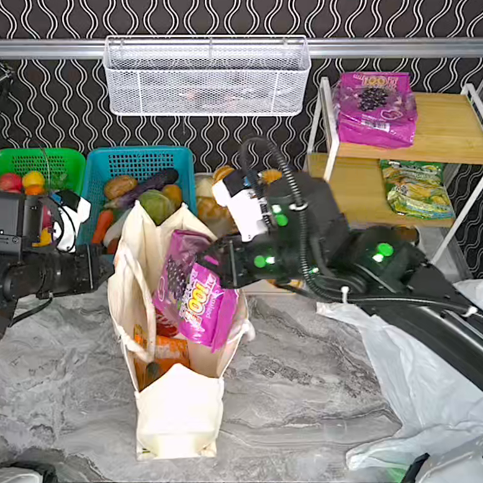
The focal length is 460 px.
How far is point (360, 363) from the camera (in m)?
0.927
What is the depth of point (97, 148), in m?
1.188
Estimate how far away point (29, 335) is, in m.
0.972
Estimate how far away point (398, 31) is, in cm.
94.7
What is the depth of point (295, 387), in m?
0.897
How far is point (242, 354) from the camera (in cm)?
93.7
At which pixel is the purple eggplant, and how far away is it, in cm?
(168, 176), 116.0 cm
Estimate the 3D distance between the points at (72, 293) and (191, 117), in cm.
63.6
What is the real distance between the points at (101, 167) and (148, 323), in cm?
50.6
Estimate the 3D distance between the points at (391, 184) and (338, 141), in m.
0.243
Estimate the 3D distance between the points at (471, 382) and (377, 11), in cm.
76.0
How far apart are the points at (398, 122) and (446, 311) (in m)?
0.456
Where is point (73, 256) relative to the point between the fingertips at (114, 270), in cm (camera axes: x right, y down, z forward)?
-4.1, -2.7, -9.0
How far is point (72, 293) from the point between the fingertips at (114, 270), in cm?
10.3
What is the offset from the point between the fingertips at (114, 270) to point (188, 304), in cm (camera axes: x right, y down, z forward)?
11.5, 4.4, -5.2
